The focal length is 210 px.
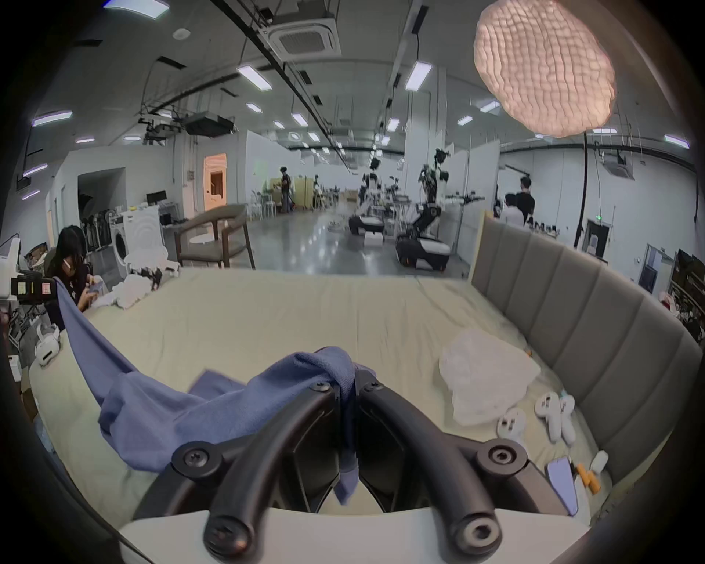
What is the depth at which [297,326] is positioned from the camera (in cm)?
61.4

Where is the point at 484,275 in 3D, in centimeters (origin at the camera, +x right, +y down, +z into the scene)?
(61.9, -3.3, 85.8)

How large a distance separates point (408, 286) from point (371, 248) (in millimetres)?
2421

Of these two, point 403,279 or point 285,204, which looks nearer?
point 403,279

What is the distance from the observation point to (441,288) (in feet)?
2.983

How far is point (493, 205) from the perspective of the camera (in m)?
2.031

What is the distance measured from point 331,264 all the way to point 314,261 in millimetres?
235

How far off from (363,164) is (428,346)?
24.870 ft

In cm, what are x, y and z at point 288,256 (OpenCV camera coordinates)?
(-90.0, -37.0, 282.9)

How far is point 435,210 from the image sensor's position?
7.708 feet

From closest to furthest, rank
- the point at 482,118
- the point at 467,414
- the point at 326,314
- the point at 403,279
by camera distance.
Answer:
1. the point at 467,414
2. the point at 326,314
3. the point at 403,279
4. the point at 482,118

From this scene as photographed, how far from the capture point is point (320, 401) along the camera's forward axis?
7.4cm

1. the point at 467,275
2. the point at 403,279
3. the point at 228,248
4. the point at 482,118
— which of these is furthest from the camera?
the point at 482,118

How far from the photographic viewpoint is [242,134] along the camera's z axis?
509.6 cm

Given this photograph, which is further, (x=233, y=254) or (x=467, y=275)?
(x=467, y=275)

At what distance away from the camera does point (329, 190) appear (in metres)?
6.922

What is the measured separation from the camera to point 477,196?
205.7 cm

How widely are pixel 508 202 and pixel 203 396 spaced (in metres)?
3.695

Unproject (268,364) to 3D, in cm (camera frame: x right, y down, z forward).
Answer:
(-20.8, 20.3, 46.4)

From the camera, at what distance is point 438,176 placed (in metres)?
2.059

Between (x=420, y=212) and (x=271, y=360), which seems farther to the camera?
(x=420, y=212)

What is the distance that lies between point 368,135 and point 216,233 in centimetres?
721.4

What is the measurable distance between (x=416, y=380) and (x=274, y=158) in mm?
8145
